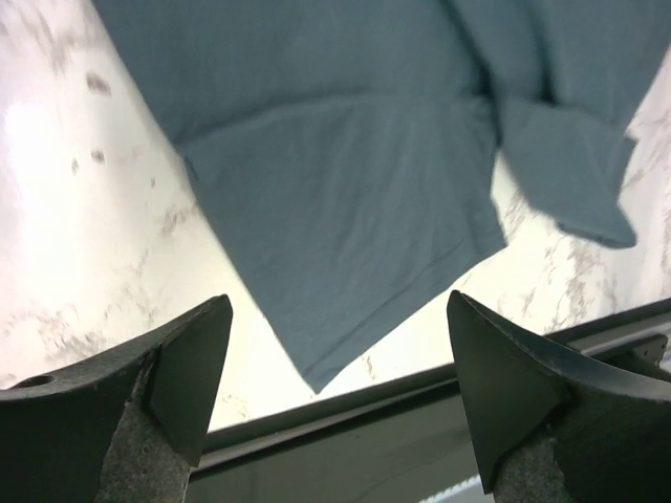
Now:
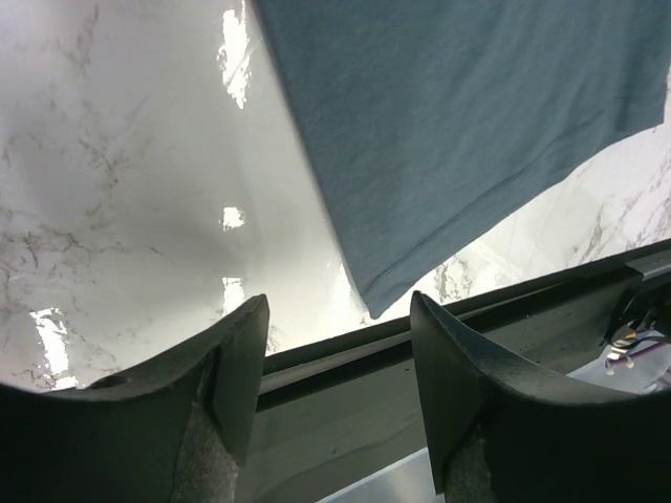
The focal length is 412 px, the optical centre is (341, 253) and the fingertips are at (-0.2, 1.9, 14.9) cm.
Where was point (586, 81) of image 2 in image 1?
[434, 231]
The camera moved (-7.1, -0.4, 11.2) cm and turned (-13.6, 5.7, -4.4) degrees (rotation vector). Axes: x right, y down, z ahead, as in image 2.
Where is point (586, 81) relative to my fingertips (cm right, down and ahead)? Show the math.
Match in image 1: (434, 231)
Lens distortion: small
Without the rotation = (434, 231) rotated by (13.6, -5.7, 4.4) degrees = (400, 137)
Shift in x = 400 − 586 = -186 px
Pixels from centre = 400 − 341 = 59 px
Depth = (focal length × move right − pixels from centre × move ahead) / shift = (412 × (-7.1) − 59 × 11.2) / (-186) = (-2925.2 − 660.8) / (-186) = -3586 / (-186) = 19.3 cm
Right of the camera ≈ 11.7 cm
Down from the camera ≈ -8.2 cm
From the fingertips = (right, down, depth) − fingertips = (11.7, -8.2, 19.3) − (-0.2, 1.9, 14.9) = (11.9, -10.1, 4.4) cm
Between the fingers? no
